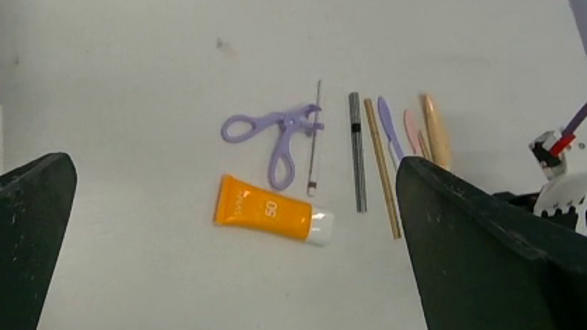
I'm aiming for the white pencil: left or right from here?
right
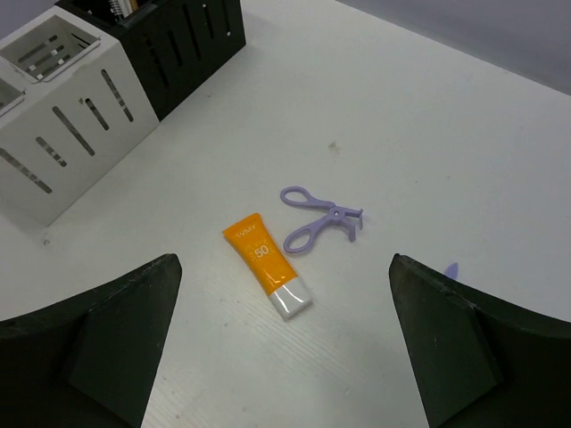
I'm aiming for the tube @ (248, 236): left or right from here?
left
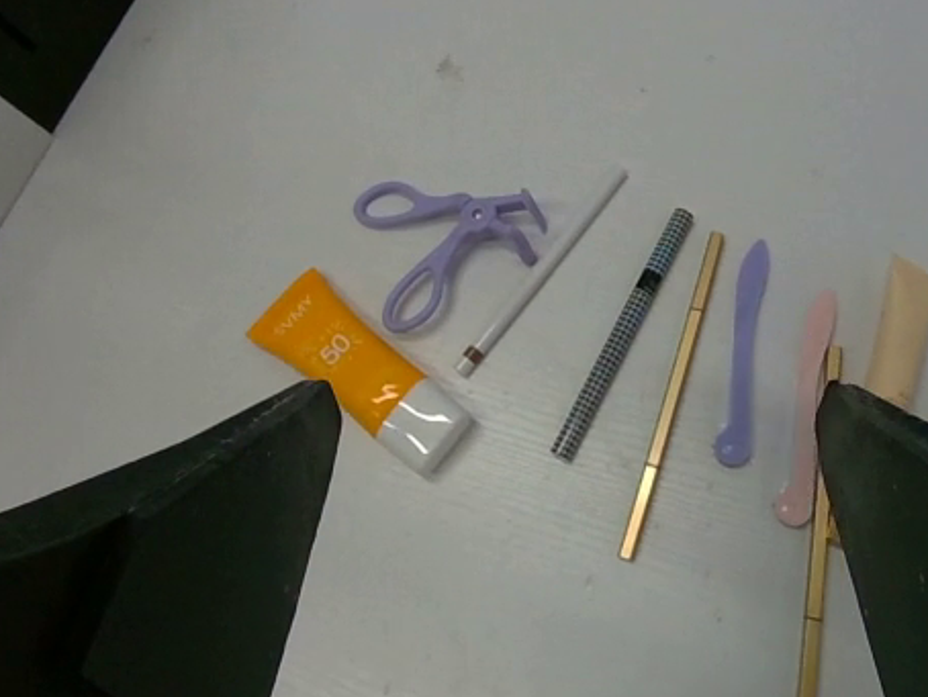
I'm aiming for the white pencil: left or right from here?
left
